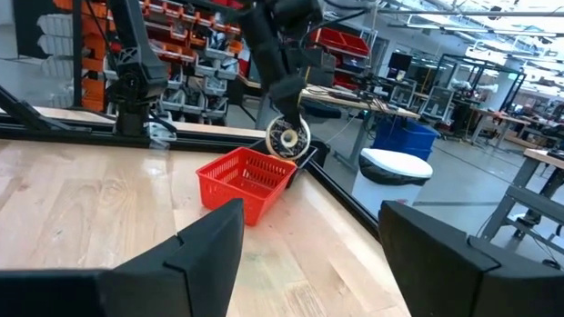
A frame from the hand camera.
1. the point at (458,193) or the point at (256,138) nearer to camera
The point at (256,138)
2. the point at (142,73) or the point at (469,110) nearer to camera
The point at (142,73)
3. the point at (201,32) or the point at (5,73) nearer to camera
The point at (201,32)
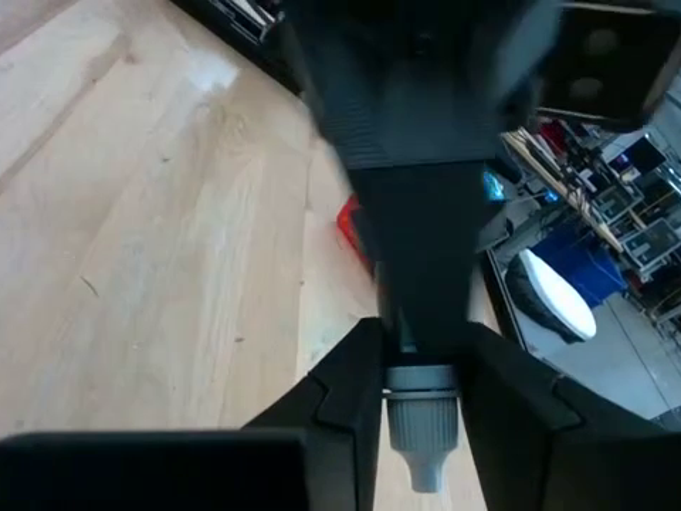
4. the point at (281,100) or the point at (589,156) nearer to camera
The point at (281,100)
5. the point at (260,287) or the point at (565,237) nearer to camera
The point at (260,287)
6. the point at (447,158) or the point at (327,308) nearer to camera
The point at (447,158)
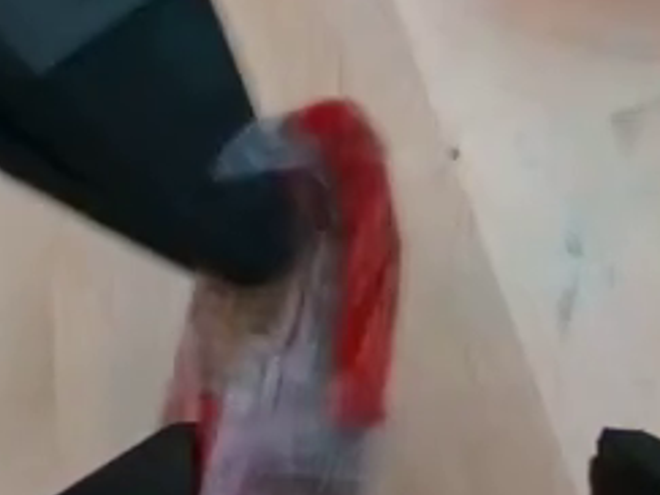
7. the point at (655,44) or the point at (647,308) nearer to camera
The point at (647,308)
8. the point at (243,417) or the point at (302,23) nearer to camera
The point at (243,417)
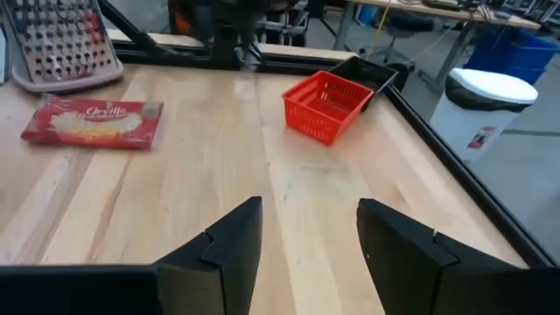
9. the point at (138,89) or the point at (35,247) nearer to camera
The point at (35,247)
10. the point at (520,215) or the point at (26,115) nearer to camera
The point at (26,115)
